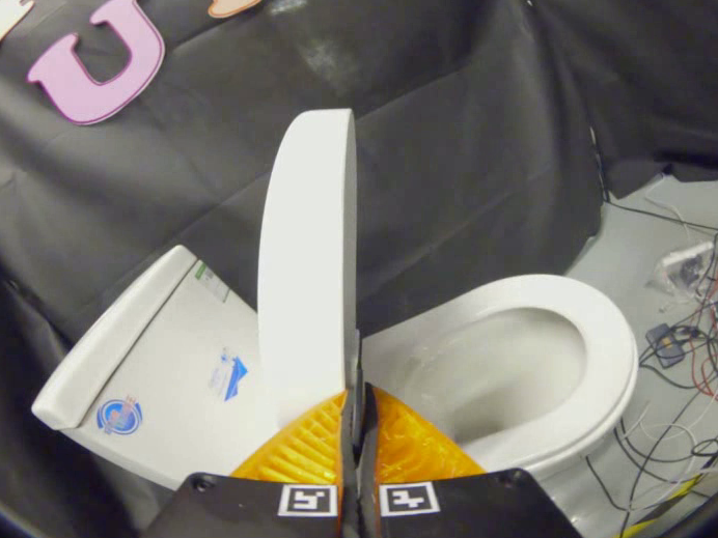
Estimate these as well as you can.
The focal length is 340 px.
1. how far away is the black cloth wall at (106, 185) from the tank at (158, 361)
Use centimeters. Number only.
46.2
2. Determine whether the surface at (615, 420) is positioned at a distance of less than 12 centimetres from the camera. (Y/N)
N
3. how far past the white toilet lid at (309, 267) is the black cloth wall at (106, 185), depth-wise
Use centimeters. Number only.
38.5
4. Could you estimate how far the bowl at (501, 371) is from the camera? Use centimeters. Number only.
42.5
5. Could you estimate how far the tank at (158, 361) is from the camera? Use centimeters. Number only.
29.8
